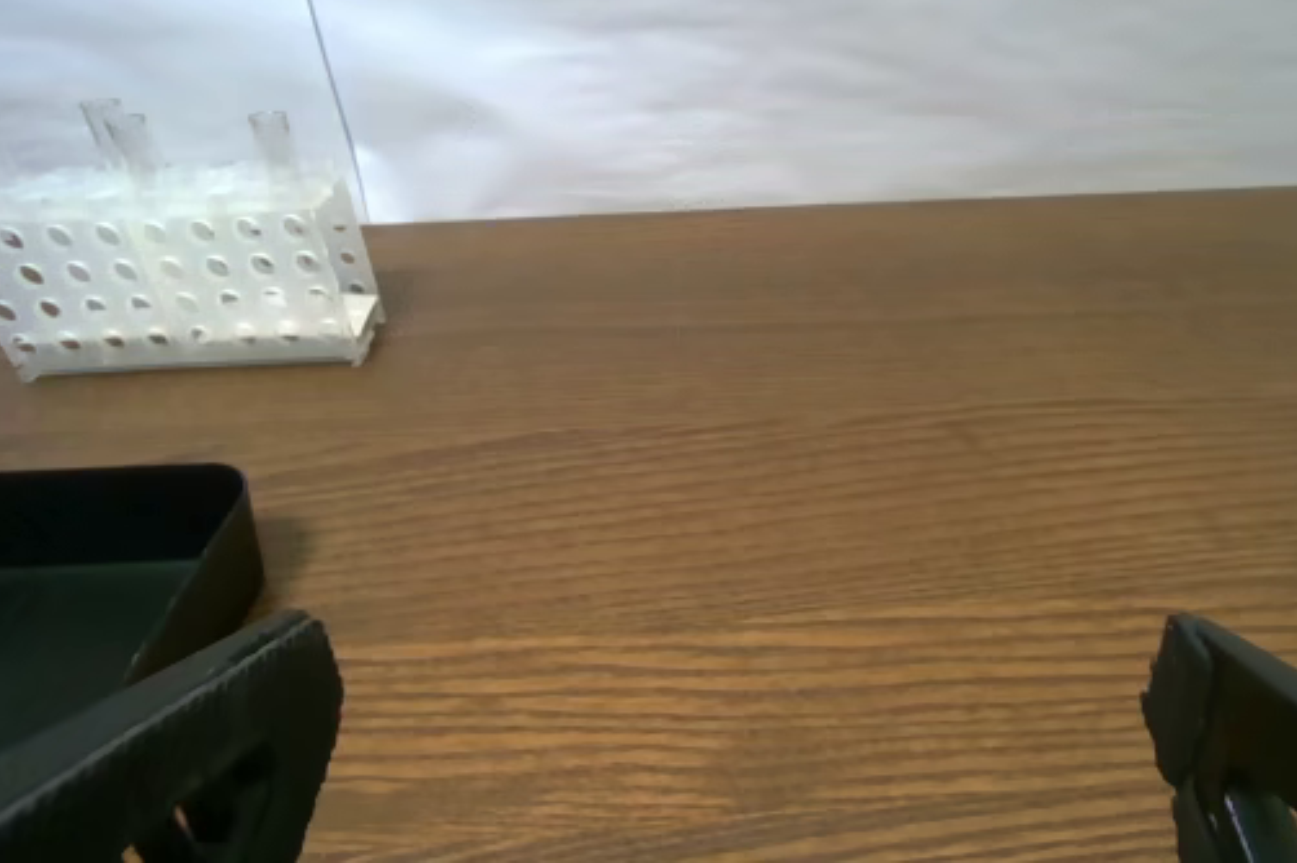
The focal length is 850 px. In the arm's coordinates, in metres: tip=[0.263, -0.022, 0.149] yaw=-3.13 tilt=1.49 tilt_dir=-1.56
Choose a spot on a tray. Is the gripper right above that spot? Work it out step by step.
Tray: pixel (86, 564)
Going straight down, the gripper lands: below the picture
Gap right in the picture ≈ -0.262 m
Gap up in the picture ≈ 0.171 m
Picture right, in the arm's axes = (cos(yaw), sin(yaw)) = (cos(-3.13), sin(-3.13)) = (-1.000, -0.012)
Picture up, in the arm's axes = (-sin(yaw), cos(yaw)) = (0.012, -1.000)
Move = gap right × picture right + gap up × picture up = -0.262 × (-1.000, -0.012) + 0.171 × (0.012, -1.000) = (0.264, -0.168) m
Goal = tip + move = (0.263, -0.022) + (0.264, -0.168) = (0.527, -0.190) m
Length of the move = √(0.264² + (-0.168)²) = 0.313 m
Lined up (within 0.02 m)? 0.313 ≥ 0.02, so no
